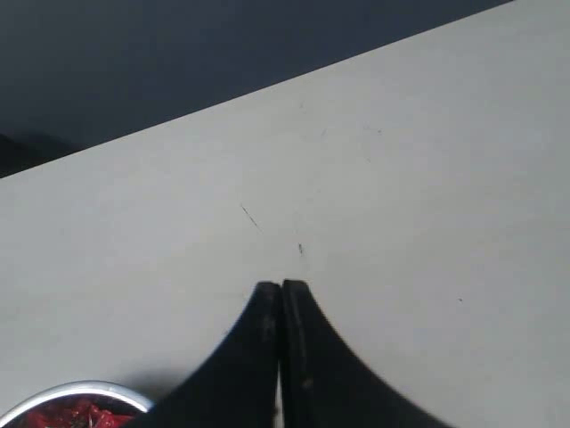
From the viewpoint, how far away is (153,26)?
651 mm

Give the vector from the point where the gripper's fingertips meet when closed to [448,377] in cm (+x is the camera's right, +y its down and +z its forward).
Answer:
(9.9, 7.6, 14.4)

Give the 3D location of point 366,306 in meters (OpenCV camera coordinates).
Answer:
(0.056, 0.075, 0.298)

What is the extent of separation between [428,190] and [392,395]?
0.885 ft

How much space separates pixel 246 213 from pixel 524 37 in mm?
262

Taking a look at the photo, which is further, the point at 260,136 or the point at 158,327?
the point at 260,136

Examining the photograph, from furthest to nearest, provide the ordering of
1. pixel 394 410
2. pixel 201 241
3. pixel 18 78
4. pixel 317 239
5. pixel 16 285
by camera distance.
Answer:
pixel 18 78, pixel 16 285, pixel 201 241, pixel 317 239, pixel 394 410

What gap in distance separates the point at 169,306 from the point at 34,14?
516mm

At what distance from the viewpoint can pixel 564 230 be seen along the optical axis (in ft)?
0.916

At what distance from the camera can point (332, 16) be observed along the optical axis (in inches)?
25.36

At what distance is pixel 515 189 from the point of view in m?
0.300

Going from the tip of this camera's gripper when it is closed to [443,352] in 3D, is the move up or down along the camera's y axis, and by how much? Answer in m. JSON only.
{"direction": "down", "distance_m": 0.064}

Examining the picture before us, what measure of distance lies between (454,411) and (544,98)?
0.225 m

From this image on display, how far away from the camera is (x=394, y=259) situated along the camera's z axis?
30.5cm

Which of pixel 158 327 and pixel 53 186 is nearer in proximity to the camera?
pixel 158 327

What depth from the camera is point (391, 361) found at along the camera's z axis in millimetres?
278

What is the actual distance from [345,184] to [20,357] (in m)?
0.308

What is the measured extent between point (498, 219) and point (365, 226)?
0.288 ft

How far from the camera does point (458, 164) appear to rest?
32.1 cm

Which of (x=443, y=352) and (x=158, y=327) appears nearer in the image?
(x=443, y=352)

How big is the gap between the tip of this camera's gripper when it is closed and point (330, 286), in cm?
19.7

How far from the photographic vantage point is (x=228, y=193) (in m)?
0.377

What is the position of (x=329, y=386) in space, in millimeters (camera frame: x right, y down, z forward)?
(7, 30, 69)

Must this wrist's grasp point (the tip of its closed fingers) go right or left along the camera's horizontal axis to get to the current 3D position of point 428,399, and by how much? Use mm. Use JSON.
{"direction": "right", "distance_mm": 86}

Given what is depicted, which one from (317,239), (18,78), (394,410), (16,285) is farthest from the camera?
(18,78)

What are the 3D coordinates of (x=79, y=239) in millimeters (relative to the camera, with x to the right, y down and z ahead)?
(-189, 40, 410)

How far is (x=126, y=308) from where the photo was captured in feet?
1.181
